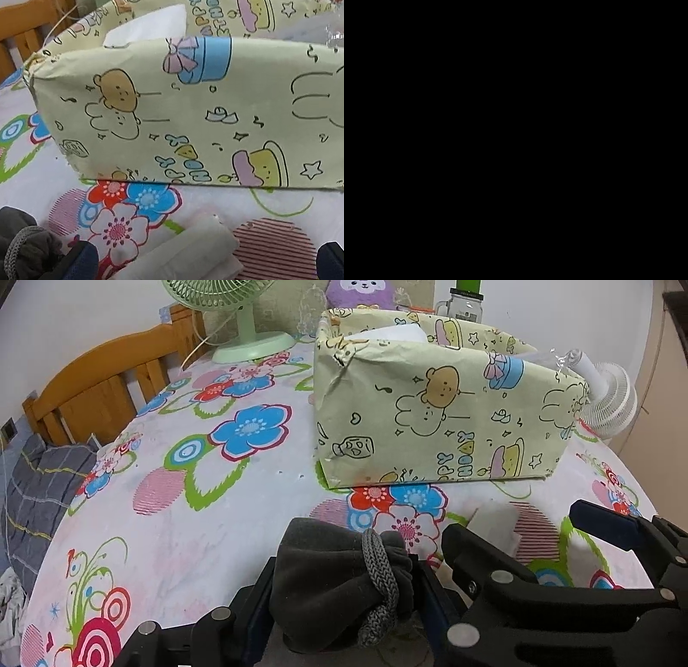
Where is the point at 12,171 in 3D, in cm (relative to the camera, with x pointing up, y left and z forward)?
(-2.5, 15.2, 21.8)

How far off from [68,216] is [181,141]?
97 mm

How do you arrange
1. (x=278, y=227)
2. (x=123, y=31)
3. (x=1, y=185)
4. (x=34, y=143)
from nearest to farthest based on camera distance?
(x=278, y=227) → (x=123, y=31) → (x=1, y=185) → (x=34, y=143)

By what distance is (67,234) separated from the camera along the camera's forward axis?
6.28 inches

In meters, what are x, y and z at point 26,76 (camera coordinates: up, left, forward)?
(0.035, 0.079, 0.124)

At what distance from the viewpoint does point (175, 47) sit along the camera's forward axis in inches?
4.15

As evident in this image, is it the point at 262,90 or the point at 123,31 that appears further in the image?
the point at 123,31

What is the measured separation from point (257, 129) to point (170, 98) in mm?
44

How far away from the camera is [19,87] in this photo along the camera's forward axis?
369mm

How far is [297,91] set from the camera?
10.6 cm

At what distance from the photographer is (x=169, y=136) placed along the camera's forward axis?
138 millimetres

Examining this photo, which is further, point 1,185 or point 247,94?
point 1,185

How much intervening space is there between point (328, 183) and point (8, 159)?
27.9 centimetres

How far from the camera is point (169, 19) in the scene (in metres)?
0.168

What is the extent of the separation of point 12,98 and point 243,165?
0.351 metres

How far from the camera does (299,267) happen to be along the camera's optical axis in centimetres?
11.8

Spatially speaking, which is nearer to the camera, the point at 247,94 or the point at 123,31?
the point at 247,94

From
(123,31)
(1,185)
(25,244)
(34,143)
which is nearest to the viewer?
(25,244)

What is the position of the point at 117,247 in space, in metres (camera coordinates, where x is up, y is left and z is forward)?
(-0.063, 0.034, 0.147)

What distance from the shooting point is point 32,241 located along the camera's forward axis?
109 mm

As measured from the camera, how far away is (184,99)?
0.121 meters

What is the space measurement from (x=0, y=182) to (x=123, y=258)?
15.5 centimetres

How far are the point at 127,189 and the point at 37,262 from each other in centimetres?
8.5
